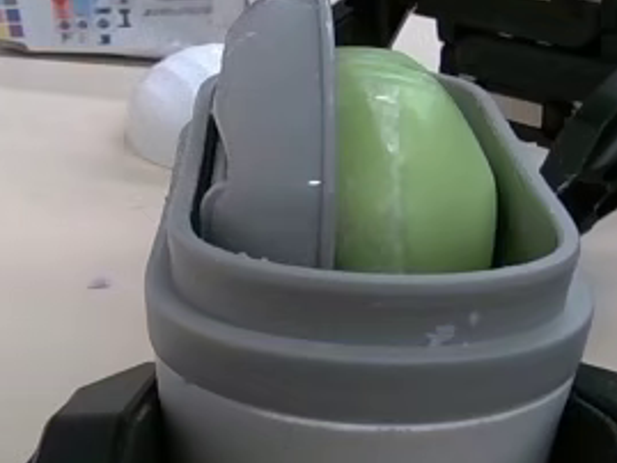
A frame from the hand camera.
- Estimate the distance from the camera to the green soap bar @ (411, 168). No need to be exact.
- 3 inches
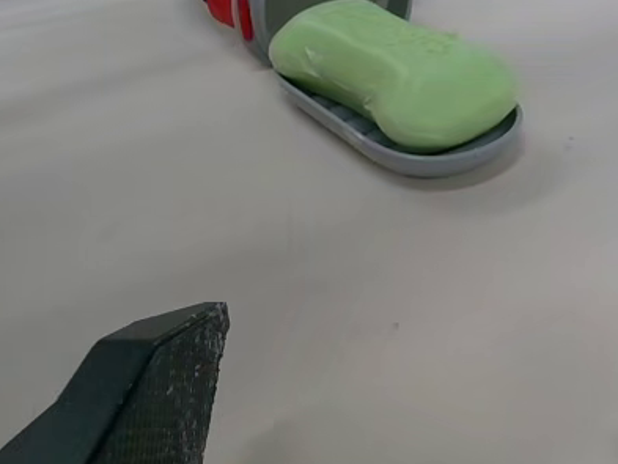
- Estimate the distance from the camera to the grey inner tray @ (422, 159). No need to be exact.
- 7 inches
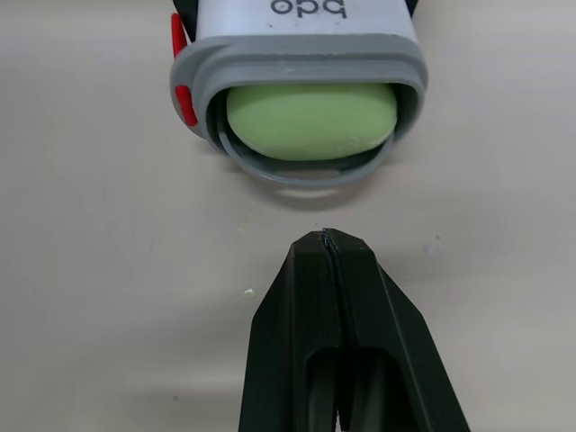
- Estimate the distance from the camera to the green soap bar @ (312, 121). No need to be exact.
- 4 inches
